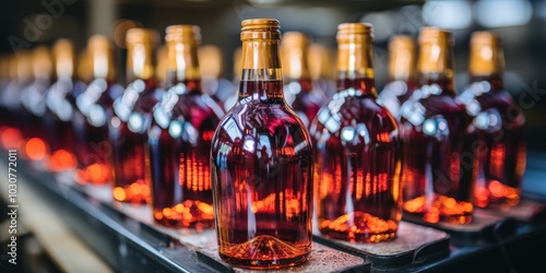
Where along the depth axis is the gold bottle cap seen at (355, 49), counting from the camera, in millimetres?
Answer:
Close to 994 mm.
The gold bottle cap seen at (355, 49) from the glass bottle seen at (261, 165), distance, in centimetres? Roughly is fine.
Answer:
Looks like 19 cm.
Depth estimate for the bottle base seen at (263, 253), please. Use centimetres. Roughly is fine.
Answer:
90 cm or so.
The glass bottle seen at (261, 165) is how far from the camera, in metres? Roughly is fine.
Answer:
0.90 m or so.
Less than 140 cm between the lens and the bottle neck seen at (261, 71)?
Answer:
Yes
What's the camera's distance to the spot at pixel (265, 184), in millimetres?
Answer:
Approximately 901 mm.
